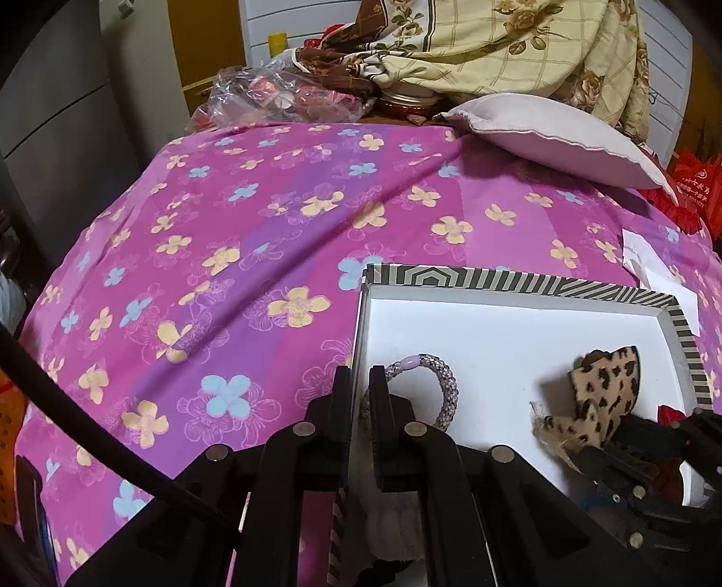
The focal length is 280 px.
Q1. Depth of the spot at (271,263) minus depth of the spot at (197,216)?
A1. -0.088 m

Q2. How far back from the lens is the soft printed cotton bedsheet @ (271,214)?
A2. 0.285 m

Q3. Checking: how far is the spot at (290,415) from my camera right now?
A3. 0.155 m

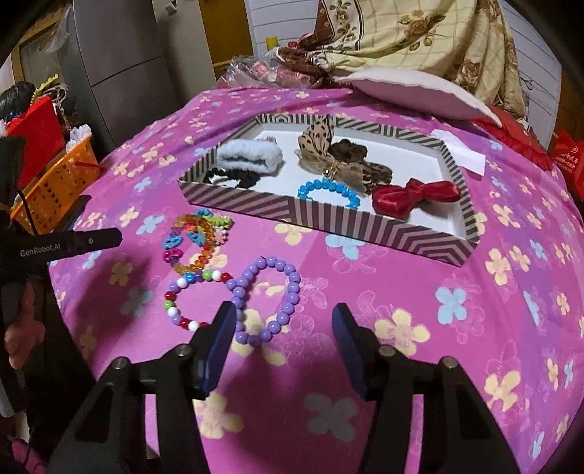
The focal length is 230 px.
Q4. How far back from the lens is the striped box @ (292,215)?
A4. 0.210 m

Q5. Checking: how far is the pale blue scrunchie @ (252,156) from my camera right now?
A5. 0.260 m

